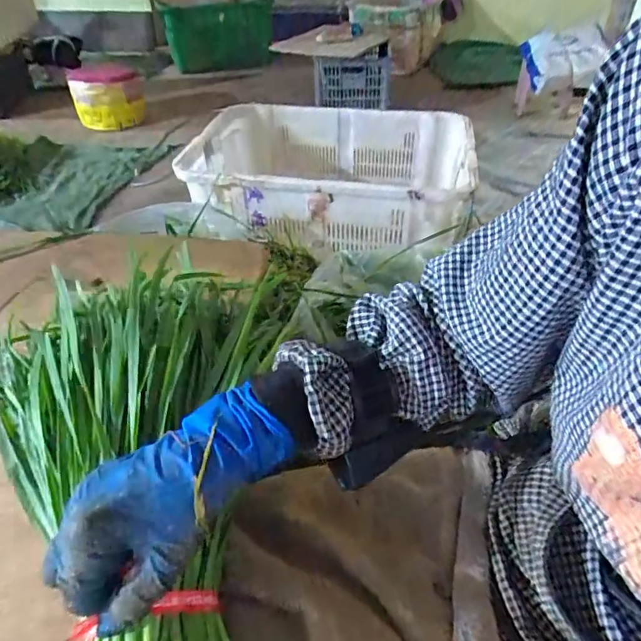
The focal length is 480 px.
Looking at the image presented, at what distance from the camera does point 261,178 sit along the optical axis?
3.431 feet

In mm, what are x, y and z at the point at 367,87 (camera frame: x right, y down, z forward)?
(228, -1123, 2335)

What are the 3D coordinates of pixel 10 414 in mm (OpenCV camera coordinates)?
(-282, 85, 441)

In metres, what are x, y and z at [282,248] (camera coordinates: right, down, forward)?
(-0.089, -0.170, 1.138)

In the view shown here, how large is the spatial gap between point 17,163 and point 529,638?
2.01 m

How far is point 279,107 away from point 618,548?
4.752 ft

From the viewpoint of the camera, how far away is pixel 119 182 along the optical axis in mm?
1846

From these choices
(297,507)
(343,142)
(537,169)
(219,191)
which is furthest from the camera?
(537,169)

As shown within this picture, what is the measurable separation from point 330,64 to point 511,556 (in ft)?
8.18

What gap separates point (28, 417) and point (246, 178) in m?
0.75

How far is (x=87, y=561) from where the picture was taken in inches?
9.65

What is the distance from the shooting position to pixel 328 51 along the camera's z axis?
2551 mm

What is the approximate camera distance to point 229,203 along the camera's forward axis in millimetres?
1148

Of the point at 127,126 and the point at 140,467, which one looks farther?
the point at 127,126

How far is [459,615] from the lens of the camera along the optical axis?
343 millimetres

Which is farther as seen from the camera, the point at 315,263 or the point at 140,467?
the point at 315,263

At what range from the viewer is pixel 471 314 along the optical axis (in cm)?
32.6

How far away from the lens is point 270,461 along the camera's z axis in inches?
11.51

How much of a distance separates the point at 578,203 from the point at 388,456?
0.21 meters

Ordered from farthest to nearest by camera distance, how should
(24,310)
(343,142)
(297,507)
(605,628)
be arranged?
(343,142)
(24,310)
(297,507)
(605,628)

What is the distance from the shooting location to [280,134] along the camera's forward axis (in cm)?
136.7

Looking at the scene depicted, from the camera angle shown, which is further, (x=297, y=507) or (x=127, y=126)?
(x=127, y=126)

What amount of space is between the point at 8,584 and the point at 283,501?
215 mm
